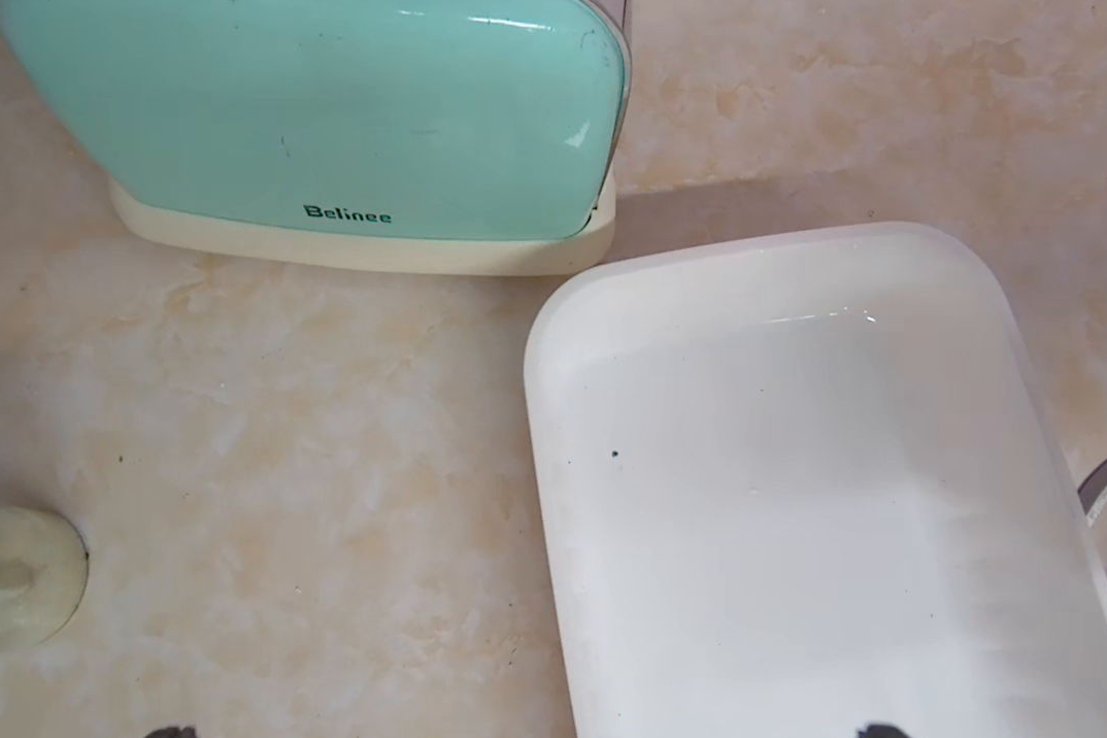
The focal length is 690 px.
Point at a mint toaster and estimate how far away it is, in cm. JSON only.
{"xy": [339, 86], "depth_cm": 25.7}
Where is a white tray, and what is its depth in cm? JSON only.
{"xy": [820, 554], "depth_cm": 37.7}
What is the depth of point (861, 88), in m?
0.456
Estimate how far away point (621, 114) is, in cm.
29.3
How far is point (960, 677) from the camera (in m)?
0.366
